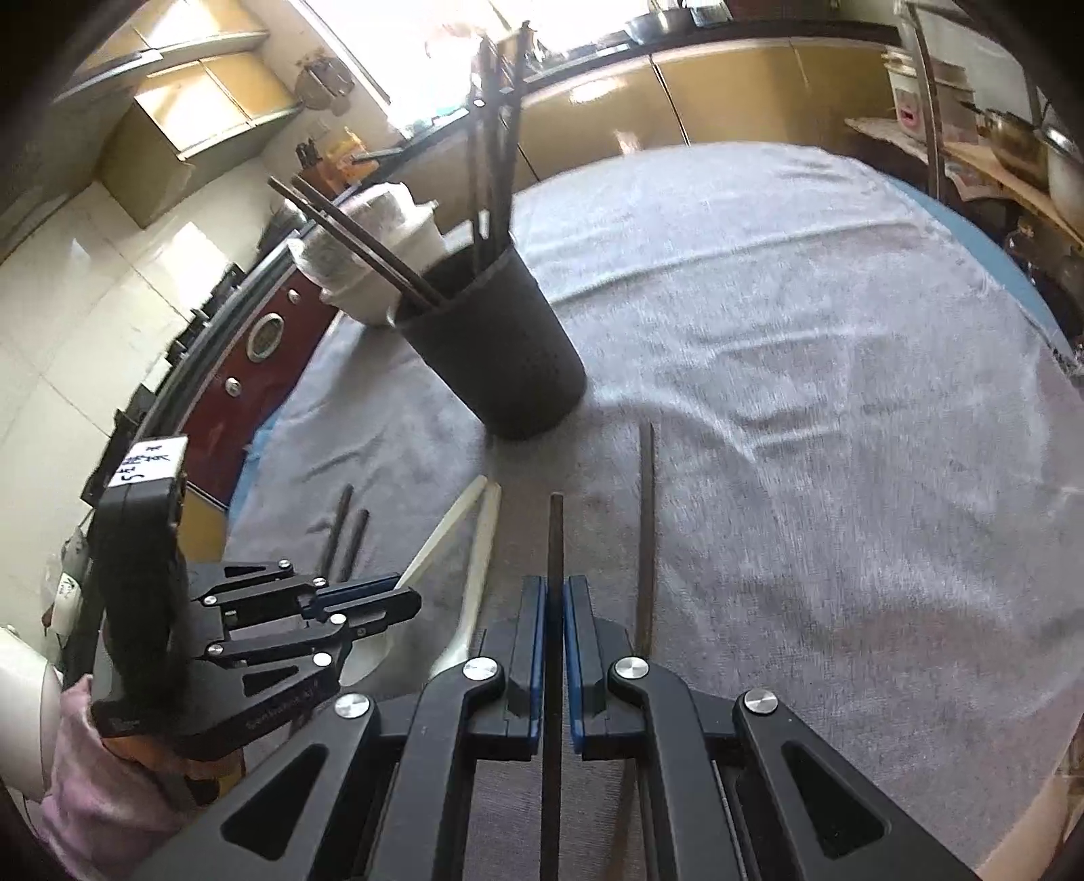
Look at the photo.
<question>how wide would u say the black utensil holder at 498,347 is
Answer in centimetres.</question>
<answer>~7.1 cm</answer>
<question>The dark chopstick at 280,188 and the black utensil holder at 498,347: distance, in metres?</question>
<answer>~0.191 m</answer>
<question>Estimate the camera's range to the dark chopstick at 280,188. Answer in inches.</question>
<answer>~6.9 in</answer>
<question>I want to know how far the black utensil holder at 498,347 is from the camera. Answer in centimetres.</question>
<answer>~20.0 cm</answer>
